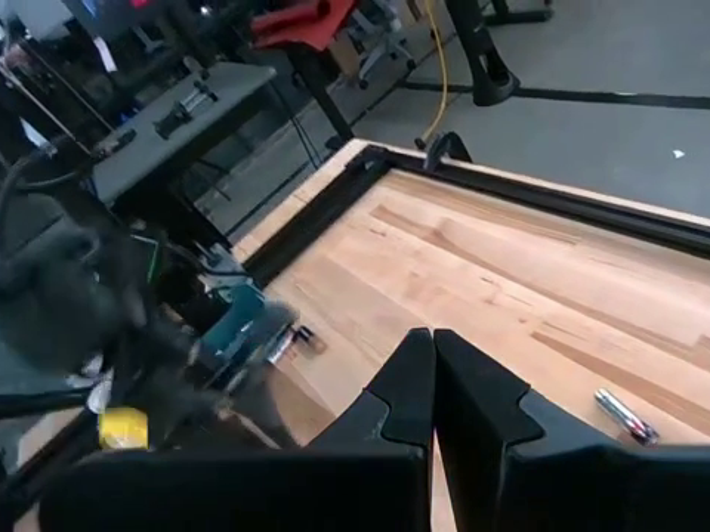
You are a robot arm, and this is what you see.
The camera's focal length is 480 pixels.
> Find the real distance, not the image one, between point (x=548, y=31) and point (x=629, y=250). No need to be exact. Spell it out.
two hundred eighty-five centimetres
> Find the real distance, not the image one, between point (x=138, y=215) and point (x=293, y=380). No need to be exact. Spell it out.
sixty-two centimetres
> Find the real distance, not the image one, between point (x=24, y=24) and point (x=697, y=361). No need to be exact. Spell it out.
three hundred twenty-nine centimetres
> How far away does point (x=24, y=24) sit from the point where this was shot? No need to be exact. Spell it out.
two hundred sixty-two centimetres
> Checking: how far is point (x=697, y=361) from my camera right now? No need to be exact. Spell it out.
thirty-four centimetres
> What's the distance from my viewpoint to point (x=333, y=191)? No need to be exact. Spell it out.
seventy-nine centimetres
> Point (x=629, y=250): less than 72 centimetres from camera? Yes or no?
yes
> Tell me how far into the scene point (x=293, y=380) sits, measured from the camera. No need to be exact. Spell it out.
fifty-six centimetres
